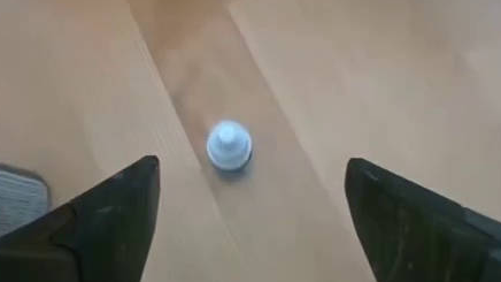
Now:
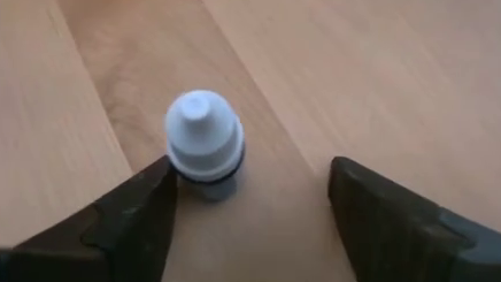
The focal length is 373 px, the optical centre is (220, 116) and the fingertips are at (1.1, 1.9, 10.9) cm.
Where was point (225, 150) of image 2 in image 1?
[240, 156]
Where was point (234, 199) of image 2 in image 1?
[248, 180]
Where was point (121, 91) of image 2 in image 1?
[187, 101]
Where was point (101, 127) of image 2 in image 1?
[174, 125]
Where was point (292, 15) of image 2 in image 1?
[305, 54]
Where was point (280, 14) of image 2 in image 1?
[297, 52]
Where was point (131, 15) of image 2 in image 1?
[193, 44]
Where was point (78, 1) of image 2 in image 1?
[156, 32]
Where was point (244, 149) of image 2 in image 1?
[251, 154]
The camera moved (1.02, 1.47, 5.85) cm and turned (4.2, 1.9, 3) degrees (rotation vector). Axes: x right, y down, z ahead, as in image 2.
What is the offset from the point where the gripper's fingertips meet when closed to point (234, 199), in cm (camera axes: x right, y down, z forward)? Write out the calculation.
Same point in image 1: (248, 180)
Lens distortion: small
Corrected for the turn = (248, 180) rotated by (-4.2, -1.9, -3) degrees = (240, 207)
Parallax in y = 207 - 199 = 8 px, too small to triangulate
Depth by eye: about 10.5 cm
Right of the camera = (x - centre x) * depth / focal length = (234 - 220) * 10.5 / 373 = 0.4 cm
Down from the camera = (y - centre y) * depth / focal length = (199 - 116) * 10.5 / 373 = 2.3 cm
Offset = (right, down, depth) - fingertips = (0.4, 2.3, 10.5) - (1.1, 1.9, 10.9) = (-0.7, 0.4, -0.4) cm
Between the fingers? yes
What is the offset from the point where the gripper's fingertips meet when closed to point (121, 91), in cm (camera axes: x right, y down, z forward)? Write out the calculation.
Same point in image 1: (187, 101)
Lens distortion: small
Corrected for the turn = (187, 101) rotated by (-4.2, -1.9, -3) degrees = (174, 130)
Parallax in x = 174 - 121 = 53 px
Pixels from centre = 174 - 220 = -46 px
Depth = (focal length * move right - pixels from centre * move ahead) / parallax = (373 * 1.02 - (-46) * 5.85) / 53 = (380.46 - (-269.1)) / 53 = 649.56 / 53 = 12.3 cm
Right of the camera = (x - centre x) * depth / focal length = (121 - 220) * 12.3 / 373 = -3.3 cm
Down from the camera = (y - centre y) * depth / focal length = (91 - 116) * 12.3 / 373 = -0.8 cm
Offset = (right, down, depth) - fingertips = (-3.3, -0.8, 12.3) - (1.1, 1.9, 10.9) = (-4.4, -2.7, 1.4) cm
Between the fingers? no
